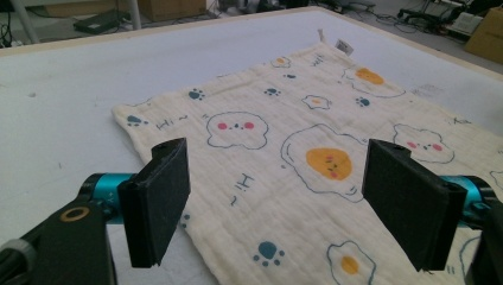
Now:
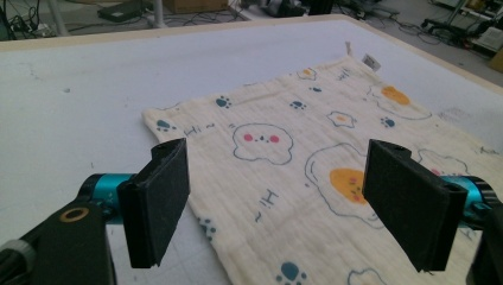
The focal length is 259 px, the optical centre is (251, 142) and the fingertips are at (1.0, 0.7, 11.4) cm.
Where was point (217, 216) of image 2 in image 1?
[191, 203]
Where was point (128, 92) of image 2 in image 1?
[98, 91]
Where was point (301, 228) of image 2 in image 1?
[279, 208]
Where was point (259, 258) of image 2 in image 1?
[235, 240]
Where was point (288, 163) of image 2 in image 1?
[264, 147]
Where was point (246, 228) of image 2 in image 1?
[221, 212]
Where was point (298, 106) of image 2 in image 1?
[272, 93]
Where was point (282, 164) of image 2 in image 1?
[258, 148]
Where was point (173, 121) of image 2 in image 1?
[145, 116]
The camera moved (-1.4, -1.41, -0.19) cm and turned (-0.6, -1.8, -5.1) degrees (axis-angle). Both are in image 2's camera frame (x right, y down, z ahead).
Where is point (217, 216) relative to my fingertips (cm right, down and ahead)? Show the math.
In image 1: (191, 203)
Lens distortion: small
Corrected for the turn = (191, 203) rotated by (0.6, 1.8, 5.1) degrees = (195, 195)
Disparity in x = 195 - 217 = -22 px
Pixels from centre = 195 - 251 = -56 px
Depth = (focal length * move right - pixels from centre * move ahead) / disparity = (259 * (-1.4) - (-56) * (-0.19)) / (-22) = (-362.6 - 10.64) / (-22) = -373.24 / (-22) = 17.0 cm
Right of the camera = (x - centre x) * depth / focal length = (217 - 251) * 17.0 / 259 = -2.2 cm
Down from the camera = (y - centre y) * depth / focal length = (216 - 142) * 17.0 / 259 = 4.9 cm
Offset = (right, down, depth) - fingertips = (-2.2, 4.9, 17.0) - (1.0, 0.7, 11.4) = (-3.2, 4.2, 5.6) cm
Would closing now pinch that exact spot? no
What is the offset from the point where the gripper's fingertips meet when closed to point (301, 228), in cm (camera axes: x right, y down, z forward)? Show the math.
In image 1: (279, 208)
Lens distortion: small
Corrected for the turn = (279, 208) rotated by (0.6, 1.8, 5.1) degrees = (281, 208)
Disparity in x = 281 - 301 = -20 px
Pixels from centre = 281 - 251 = 30 px
Depth = (focal length * move right - pixels from centre * move ahead) / disparity = (259 * (-1.4) - 30 * (-0.19)) / (-20) = (-362.6 - (-5.7)) / (-20) = -356.9 / (-20) = 17.8 cm
Right of the camera = (x - centre x) * depth / focal length = (301 - 251) * 17.8 / 259 = 3.4 cm
Down from the camera = (y - centre y) * depth / focal length = (228 - 142) * 17.8 / 259 = 5.9 cm
Offset = (right, down, depth) - fingertips = (3.4, 5.9, 17.8) - (1.0, 0.7, 11.4) = (2.4, 5.2, 6.4) cm
Would closing now pinch that exact spot? no
